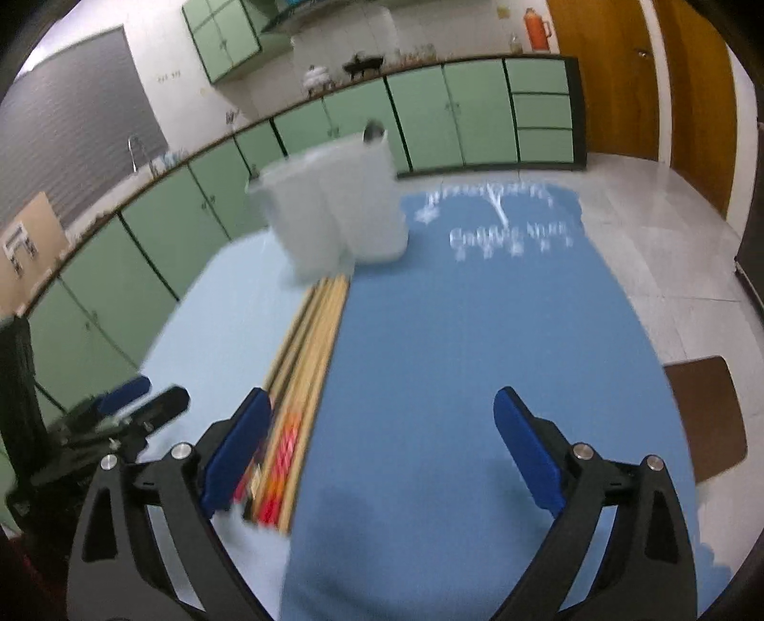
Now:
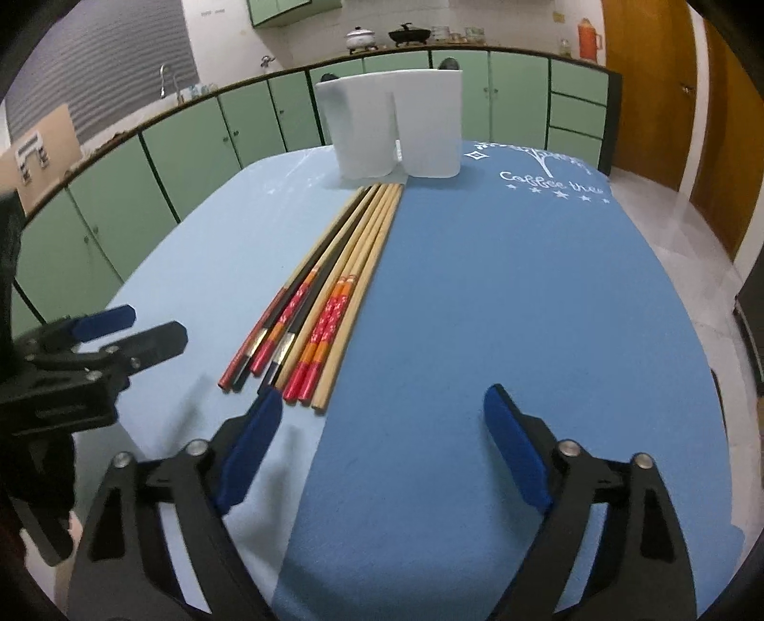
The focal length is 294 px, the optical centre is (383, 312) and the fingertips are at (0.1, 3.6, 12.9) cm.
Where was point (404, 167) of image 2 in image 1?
[351, 251]
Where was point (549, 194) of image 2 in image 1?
[504, 254]
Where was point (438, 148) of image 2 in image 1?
[380, 229]
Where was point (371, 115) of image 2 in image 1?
[307, 219]
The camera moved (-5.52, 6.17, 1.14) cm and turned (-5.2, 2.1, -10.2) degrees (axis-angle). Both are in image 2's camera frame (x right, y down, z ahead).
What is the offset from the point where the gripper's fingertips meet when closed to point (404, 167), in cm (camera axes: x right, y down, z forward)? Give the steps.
Same point in image 1: (351, 251)
Lens distortion: small
Without the rotation = (351, 251) rotated by (5.2, -2.1, 10.2) degrees = (353, 217)
Parallax in x = 353 - 404 = -51 px
Pixels from centre = 353 - 383 = -30 px
Depth = (focal length * move right - pixels from centre * move ahead) / parallax = (294 * (-5.52) - (-30) * 1.14) / (-51) = (-1622.88 - (-34.2)) / (-51) = -1588.68 / (-51) = 31.2 cm
Right of the camera: about 2.4 cm
Down from the camera: about -16.9 cm
From the fingertips = (right, down, depth) - fingertips = (2.4, -16.9, 31.2) - (0.1, 3.6, 12.9) = (2.3, -20.5, 18.3) cm
Would the fingertips close on that exact spot? no
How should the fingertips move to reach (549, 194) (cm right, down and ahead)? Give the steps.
Same point in image 1: (504, 254)
Lens distortion: too large to triangulate
Estimated depth: about 25.0 cm
Right of the camera: about 17.2 cm
Down from the camera: about -12.2 cm
From the fingertips = (right, down, depth) - fingertips = (17.2, -12.2, 25.0) - (0.1, 3.6, 12.9) = (17.1, -15.8, 12.1) cm
Would the fingertips close on that exact spot? no
